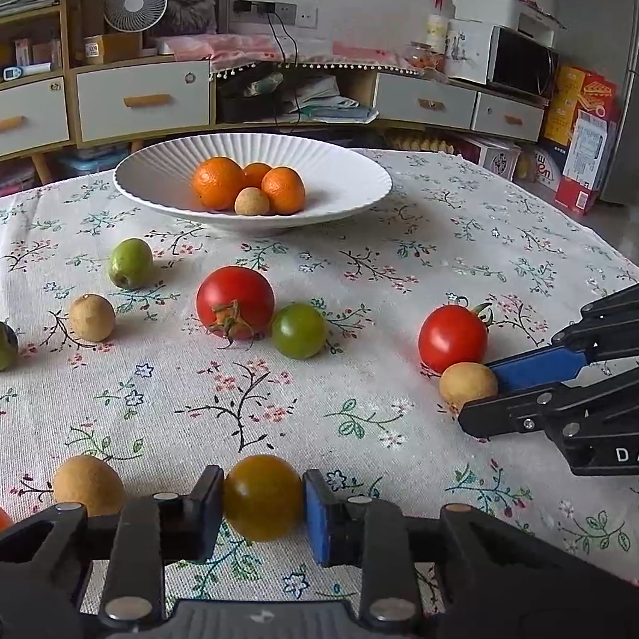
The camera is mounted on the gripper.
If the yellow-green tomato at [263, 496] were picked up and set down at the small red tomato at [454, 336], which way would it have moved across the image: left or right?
Right.
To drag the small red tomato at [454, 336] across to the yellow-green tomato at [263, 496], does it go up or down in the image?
Down.
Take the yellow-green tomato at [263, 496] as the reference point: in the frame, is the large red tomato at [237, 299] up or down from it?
Up.
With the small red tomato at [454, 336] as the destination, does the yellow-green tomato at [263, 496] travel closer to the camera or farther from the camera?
Farther.
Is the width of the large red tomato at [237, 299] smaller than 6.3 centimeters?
Yes.
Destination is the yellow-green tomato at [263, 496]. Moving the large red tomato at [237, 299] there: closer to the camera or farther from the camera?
Closer.
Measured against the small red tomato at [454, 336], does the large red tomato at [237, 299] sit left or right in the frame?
Left.
